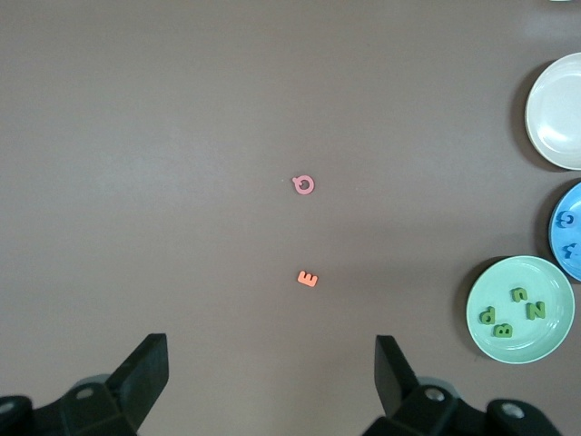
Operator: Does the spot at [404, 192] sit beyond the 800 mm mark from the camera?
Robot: no
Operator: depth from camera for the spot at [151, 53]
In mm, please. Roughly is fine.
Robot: 594
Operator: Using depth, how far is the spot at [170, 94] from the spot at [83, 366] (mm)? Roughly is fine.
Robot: 512
